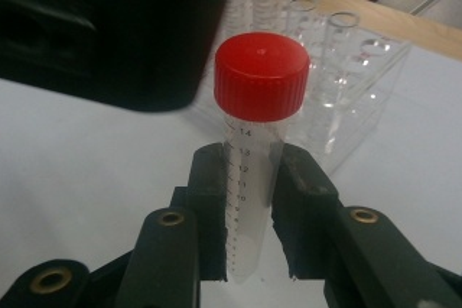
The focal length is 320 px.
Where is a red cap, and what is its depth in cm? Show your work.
Position in the image: (262, 60)
Endpoints: (216, 74), (307, 78)
Apparent size = sqrt((307 - 216)**2 + (78 - 74)**2) = 91 px
True size ~ 1.7 cm
Depth = focal length * true size / apparent size = 320 * 1.7 / 91 = 6.0 cm
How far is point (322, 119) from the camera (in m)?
0.18
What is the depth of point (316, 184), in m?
0.08
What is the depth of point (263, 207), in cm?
9.4
